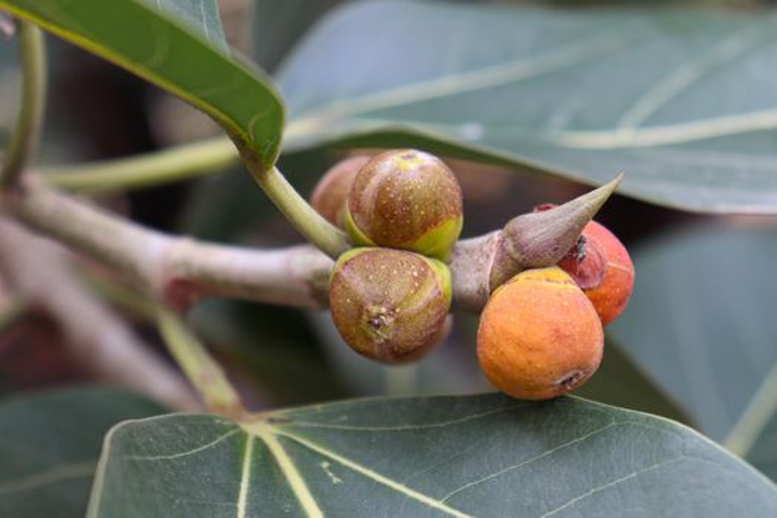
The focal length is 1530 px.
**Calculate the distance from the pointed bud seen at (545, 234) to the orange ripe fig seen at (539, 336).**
From the pointed bud seen at (545, 234) to the orange ripe fig seen at (539, 336) it is 1.3 cm.

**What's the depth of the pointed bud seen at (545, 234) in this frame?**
The photo places the pointed bud seen at (545, 234) at a depth of 18.6 cm.

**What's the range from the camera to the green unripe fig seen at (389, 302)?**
Judging by eye, the green unripe fig seen at (389, 302) is 18.4 cm from the camera.

